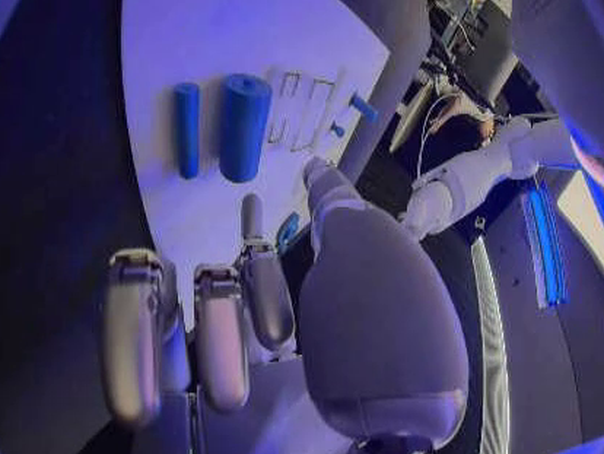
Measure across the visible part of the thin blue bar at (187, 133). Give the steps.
Physical size ≈ 4.8 cm
Opposite edges: (187, 83), (187, 177)
Apparent size = 177 − 83 = 94 px
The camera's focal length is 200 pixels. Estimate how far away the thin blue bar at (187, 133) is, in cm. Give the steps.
Distance from the camera = focal length × physical size ÷ apparent size = 200 × 4.8 ÷ 94 = 10.2 cm
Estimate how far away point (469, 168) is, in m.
0.324
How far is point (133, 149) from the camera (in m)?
0.086
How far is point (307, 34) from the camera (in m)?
0.133
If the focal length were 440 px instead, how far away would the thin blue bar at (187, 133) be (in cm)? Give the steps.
Distance from the camera = focal length × physical size ÷ apparent size = 440 × 4.8 ÷ 94 = 22.5 cm
